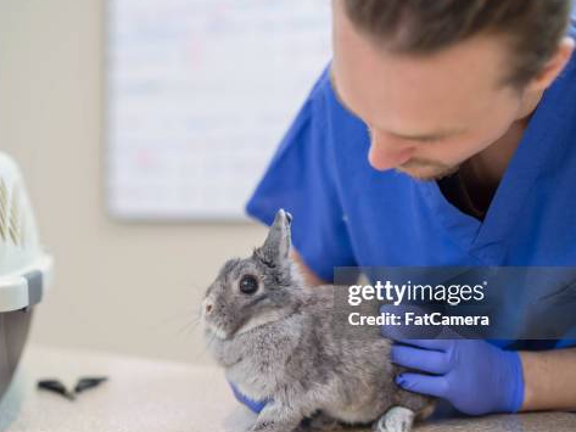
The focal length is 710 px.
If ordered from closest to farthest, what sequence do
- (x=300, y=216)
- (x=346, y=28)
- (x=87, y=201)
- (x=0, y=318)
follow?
1. (x=346, y=28)
2. (x=0, y=318)
3. (x=300, y=216)
4. (x=87, y=201)

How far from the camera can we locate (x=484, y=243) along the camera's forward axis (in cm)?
101

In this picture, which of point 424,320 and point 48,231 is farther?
point 48,231

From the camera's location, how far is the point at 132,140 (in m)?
2.31

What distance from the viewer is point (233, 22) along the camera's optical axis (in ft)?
7.31

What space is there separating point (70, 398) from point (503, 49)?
0.87 metres

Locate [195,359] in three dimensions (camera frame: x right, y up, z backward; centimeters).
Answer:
(-29, -45, -218)

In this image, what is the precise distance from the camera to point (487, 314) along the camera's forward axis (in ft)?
3.39

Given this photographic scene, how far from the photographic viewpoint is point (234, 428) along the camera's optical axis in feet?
3.23

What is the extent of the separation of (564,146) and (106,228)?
5.58 feet

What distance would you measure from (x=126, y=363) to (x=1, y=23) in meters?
1.57

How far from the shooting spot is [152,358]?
2281 mm

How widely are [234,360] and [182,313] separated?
1.41m

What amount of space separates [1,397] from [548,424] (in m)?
0.83

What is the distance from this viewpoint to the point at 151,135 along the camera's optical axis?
230 cm

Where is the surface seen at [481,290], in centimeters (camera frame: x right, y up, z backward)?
(28, -11, -104)

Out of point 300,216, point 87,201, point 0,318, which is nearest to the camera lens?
point 0,318

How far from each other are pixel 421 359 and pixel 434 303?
0.10 m

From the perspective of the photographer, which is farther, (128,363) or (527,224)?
(128,363)

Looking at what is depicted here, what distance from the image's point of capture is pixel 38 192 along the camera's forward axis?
2.44 meters

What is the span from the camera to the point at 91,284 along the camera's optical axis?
7.83 feet

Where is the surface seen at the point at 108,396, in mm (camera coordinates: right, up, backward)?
(-303, -305, -1186)

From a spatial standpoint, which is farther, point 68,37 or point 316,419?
point 68,37
